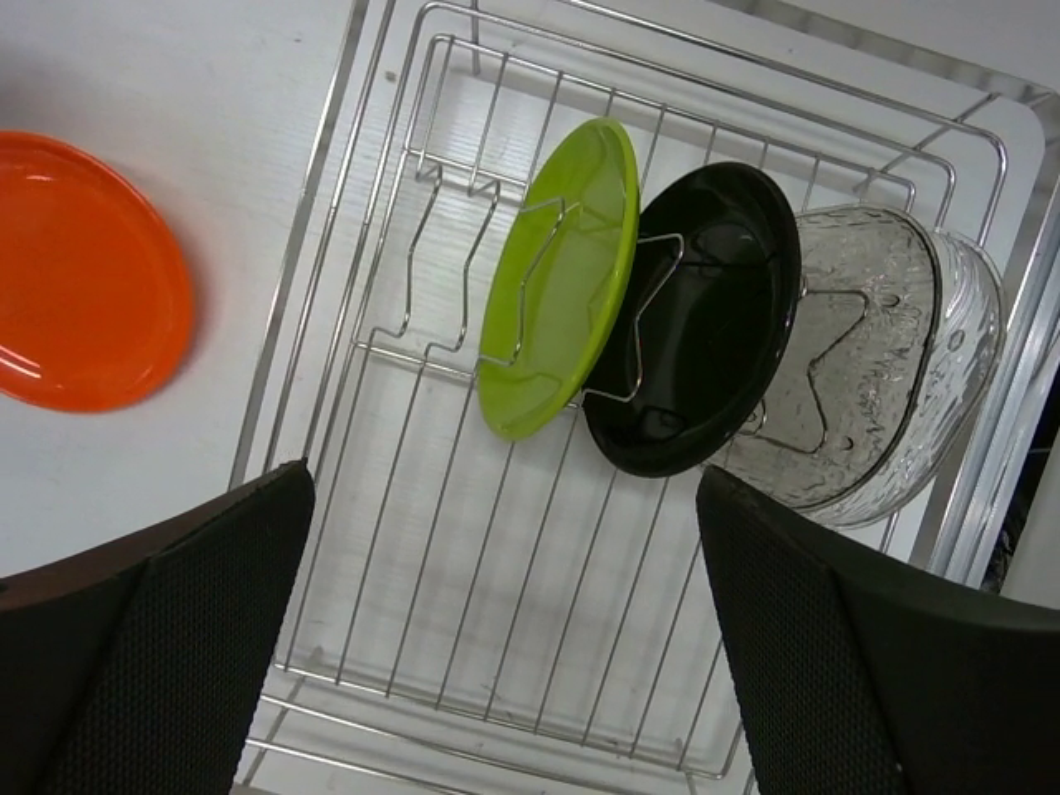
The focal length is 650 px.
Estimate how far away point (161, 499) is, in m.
0.388
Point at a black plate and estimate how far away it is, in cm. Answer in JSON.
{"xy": [716, 327], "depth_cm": 28.6}
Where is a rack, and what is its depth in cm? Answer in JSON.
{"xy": [494, 592], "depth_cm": 39.9}
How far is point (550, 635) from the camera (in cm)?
40.2
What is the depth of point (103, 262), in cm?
36.8
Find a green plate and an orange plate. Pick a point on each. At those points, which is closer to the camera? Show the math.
Green plate: pixel (575, 285), depth ≈ 28.3 cm
Orange plate: pixel (96, 305), depth ≈ 37.1 cm
Comparison: 28.3 < 37.1
Answer: green plate
